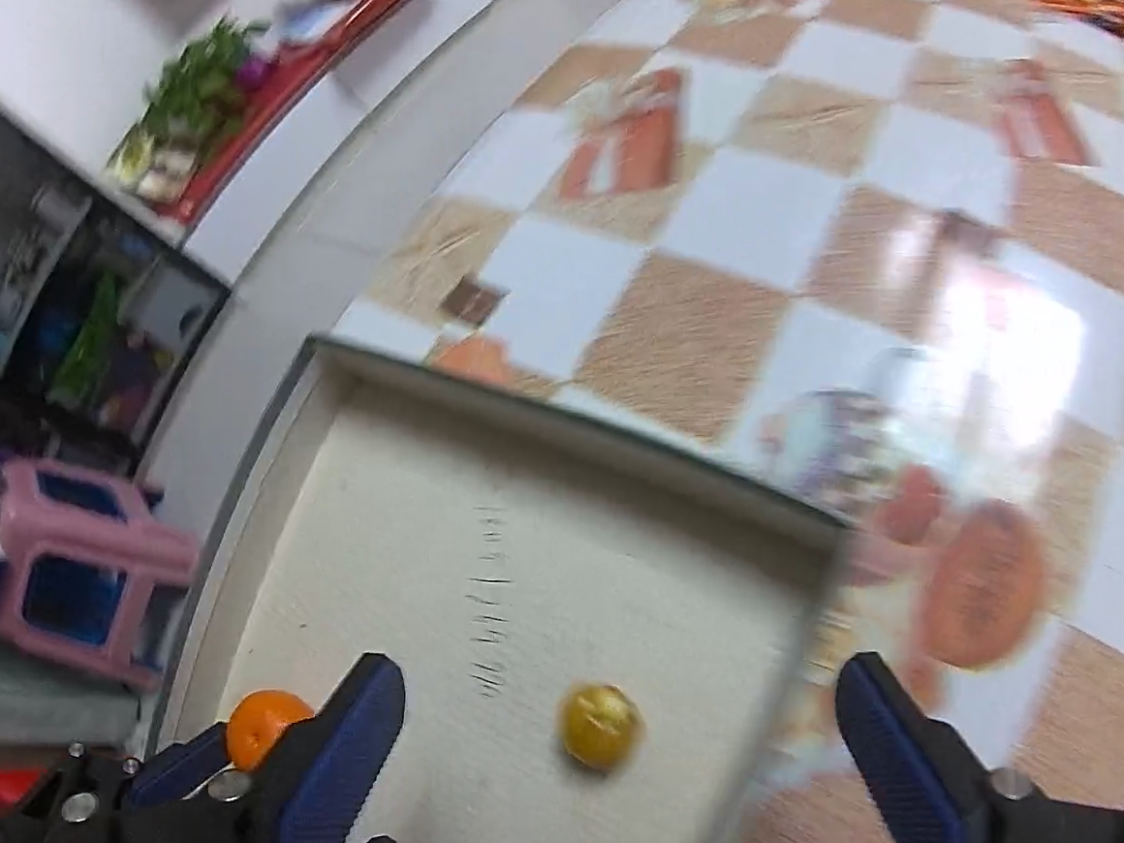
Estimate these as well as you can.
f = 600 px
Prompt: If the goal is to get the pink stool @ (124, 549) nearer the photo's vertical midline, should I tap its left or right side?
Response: left

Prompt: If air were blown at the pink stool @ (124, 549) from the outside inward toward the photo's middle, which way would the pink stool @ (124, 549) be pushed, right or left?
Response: right

